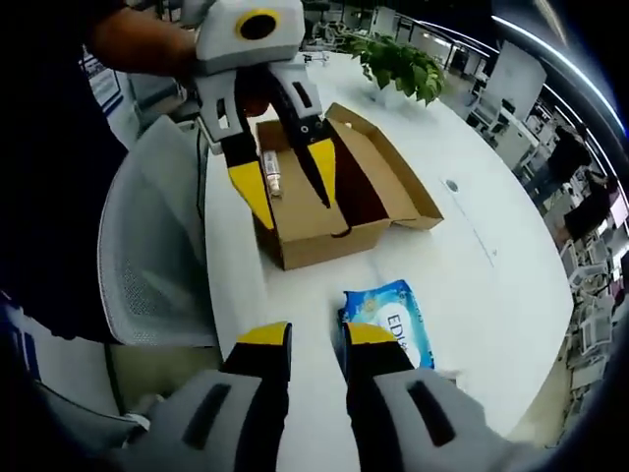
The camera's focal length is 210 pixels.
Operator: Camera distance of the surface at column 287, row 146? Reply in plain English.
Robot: About 450 mm from the camera.
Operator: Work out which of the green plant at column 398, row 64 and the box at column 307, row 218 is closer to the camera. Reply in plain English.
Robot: The box.
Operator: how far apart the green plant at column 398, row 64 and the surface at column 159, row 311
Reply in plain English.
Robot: 870 mm or so.
